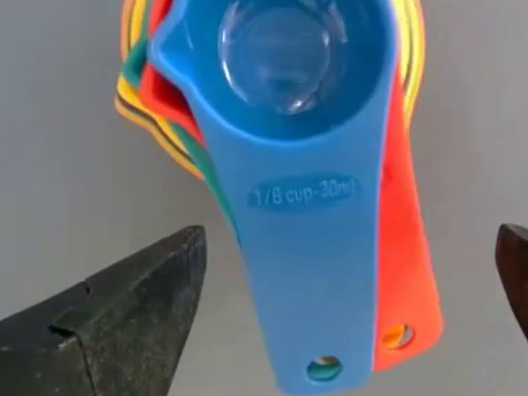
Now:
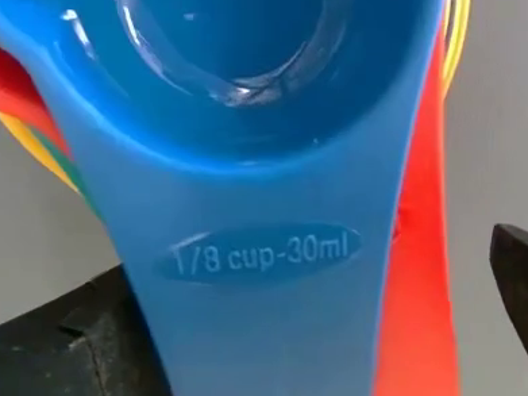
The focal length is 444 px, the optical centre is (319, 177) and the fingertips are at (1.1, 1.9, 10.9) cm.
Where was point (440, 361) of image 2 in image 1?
[421, 283]
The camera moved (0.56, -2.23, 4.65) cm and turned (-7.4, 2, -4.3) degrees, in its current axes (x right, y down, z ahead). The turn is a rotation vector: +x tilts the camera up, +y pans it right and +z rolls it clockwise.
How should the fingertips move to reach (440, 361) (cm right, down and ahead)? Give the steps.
Match in image 1: (421, 283)
Lens distortion: small
With the camera's turn undone = (421, 283) rotated by (7.4, -2, 4.3) degrees = (397, 230)
Shift in y = 230 - 361 = -131 px
Pixels from centre = 230 - 177 = 53 px
Depth = (focal length · move down - pixels from centre · move ahead) / shift = (444 · (-2.23) - 53 · 4.65) / (-131) = (-990.12 - 246.45) / (-131) = -1236.57 / (-131) = 9.4 cm
Right of the camera = (x - centre x) · depth / focal length = (440 - 319) · 9.4 / 444 = 2.6 cm
Down from the camera = (y - centre y) · depth / focal length = (361 - 177) · 9.4 / 444 = 3.9 cm
Offset = (right, down, depth) - fingertips = (2.6, 3.9, 9.4) - (1.1, 1.9, 10.9) = (1.5, 2.0, -1.5) cm
Between the fingers? maybe
